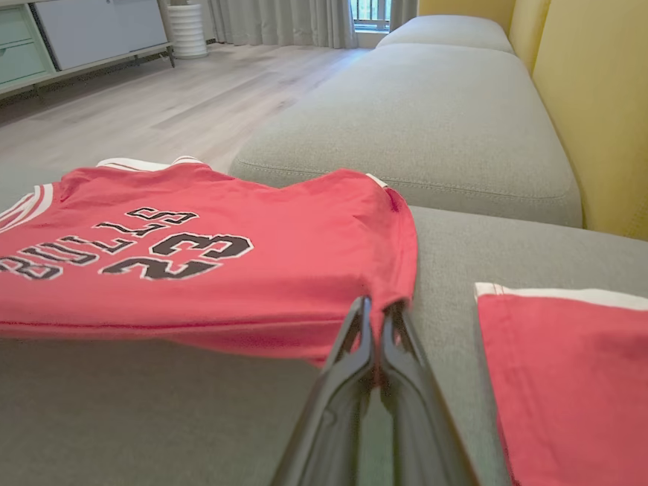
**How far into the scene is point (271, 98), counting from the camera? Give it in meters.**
Around 2.143 meters.

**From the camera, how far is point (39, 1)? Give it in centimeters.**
The camera is 198.6 centimeters from point (39, 1).

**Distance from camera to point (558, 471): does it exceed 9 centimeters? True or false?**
true

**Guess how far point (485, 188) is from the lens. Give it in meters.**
Maybe 0.488 meters.

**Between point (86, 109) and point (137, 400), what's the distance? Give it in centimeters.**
Straight line: 231.7 centimeters.

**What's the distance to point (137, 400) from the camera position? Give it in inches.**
It's roughly 8.3 inches from the lens.

